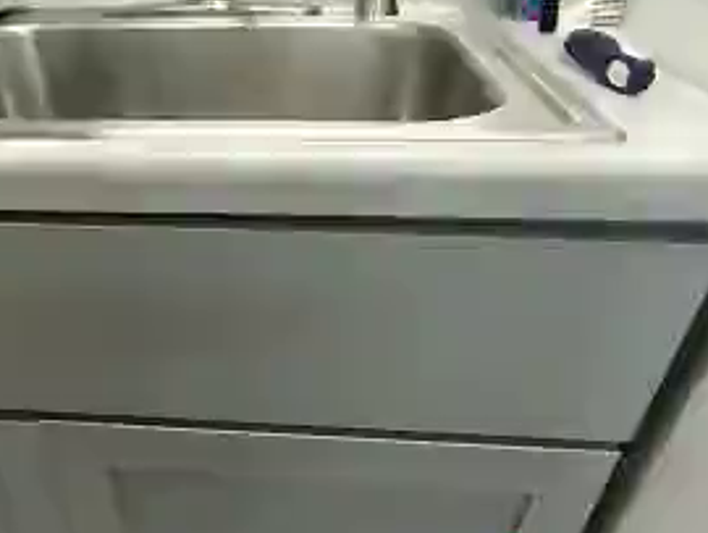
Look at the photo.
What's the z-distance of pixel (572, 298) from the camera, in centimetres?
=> Close to 42.4 cm.
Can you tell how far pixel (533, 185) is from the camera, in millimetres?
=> Depth: 389 mm.
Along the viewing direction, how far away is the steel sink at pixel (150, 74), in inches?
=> Roughly 31.4 in from the viewpoint.
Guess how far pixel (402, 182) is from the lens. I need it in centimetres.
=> Close to 38.4 cm.
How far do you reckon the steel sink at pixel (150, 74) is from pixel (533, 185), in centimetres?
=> Just about 56.6 cm.
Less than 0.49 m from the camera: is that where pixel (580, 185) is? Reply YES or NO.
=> YES
